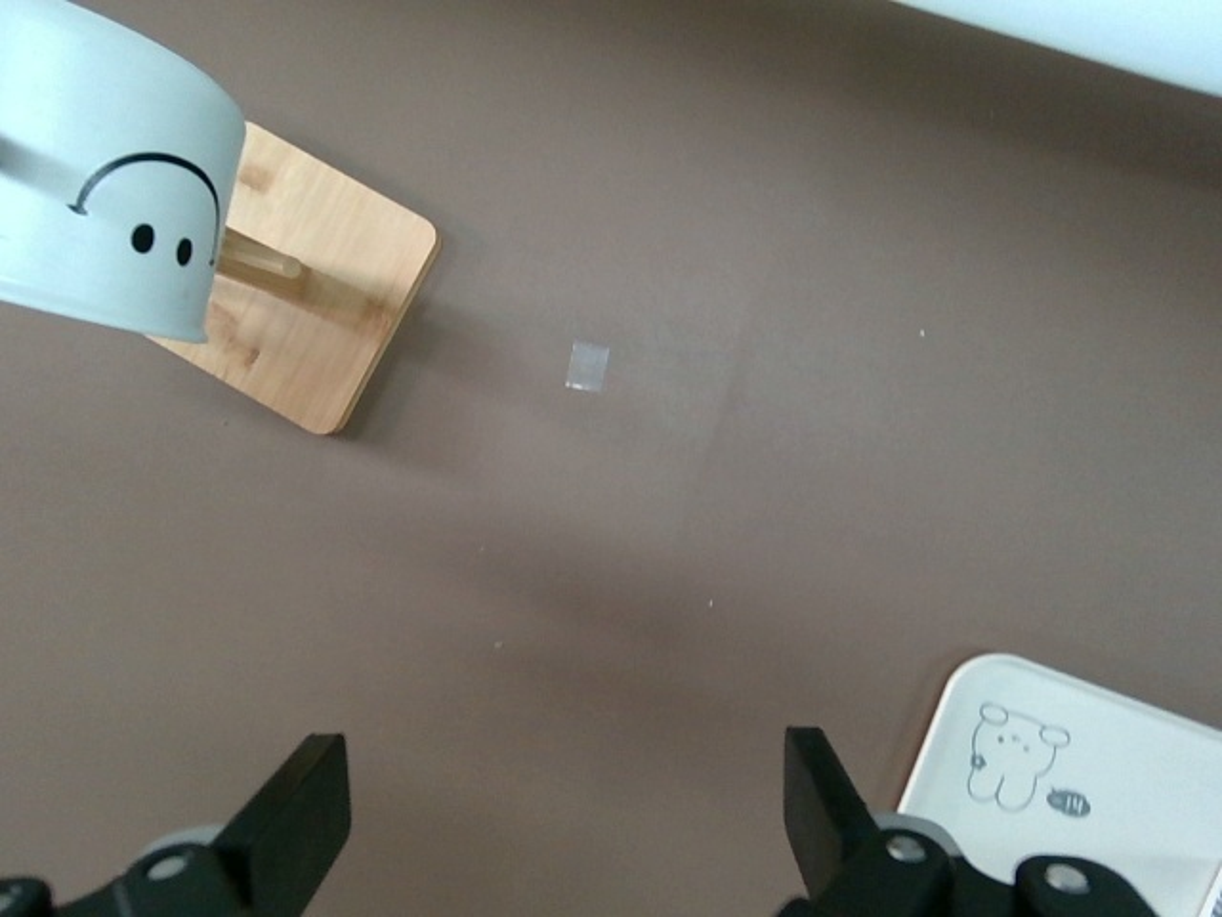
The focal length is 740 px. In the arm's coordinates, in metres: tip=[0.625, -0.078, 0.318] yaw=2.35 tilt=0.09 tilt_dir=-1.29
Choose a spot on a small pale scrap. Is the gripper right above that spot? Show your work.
Small pale scrap: at (587, 363)
Going straight down, the gripper lands at: (640, 537)
Gap right in the picture ~ -0.033 m
Gap up in the picture ~ 0.114 m
Picture right, in the arm's axes = (cos(yaw), sin(yaw)) = (cos(2.35), sin(2.35)) = (-0.703, 0.711)
Picture up, in the arm's axes = (-sin(yaw), cos(yaw)) = (-0.711, -0.703)
Move = gap right * picture right + gap up * picture up = -0.033 * (-0.703, 0.711) + 0.114 * (-0.711, -0.703) = (-0.058, -0.104) m
New position = tip + move = (0.625, -0.078) + (-0.058, -0.104) = (0.567, -0.182) m
Distance to move = sqrt((-0.058)**2 + (-0.104)**2) = 0.119 m
Lined up (within 0.02 m)? 0.119 >= 0.02, so no
